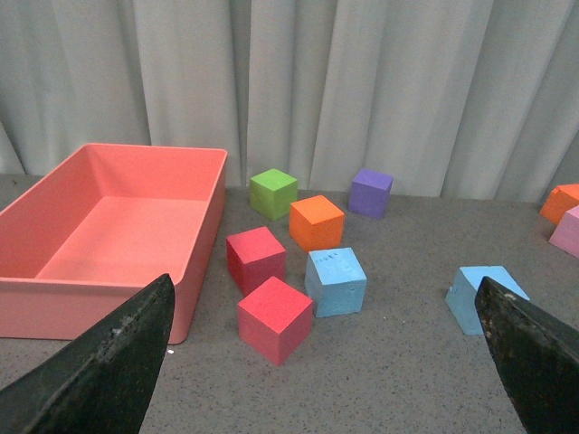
### I'd like the distance from the camera to point 414,184.
0.718 metres

### camera to point 125,363 distance pls
0.074 metres

### Estimate the camera's range to point 328,170.
0.698 metres

### What's the distance to point 33,284 from the camera position?
0.344 metres

### distance from point 414,184 to point 72,58?
0.650 metres

### What's the 3D distance point 33,284 to point 272,128?
0.444 metres

### In this photo, does point 403,320 lie less than 0.7 metres from the point the shot was taken from? Reply YES or NO.
YES

### Please determine how far apart point 403,320 and point 125,363 are.
0.432 metres

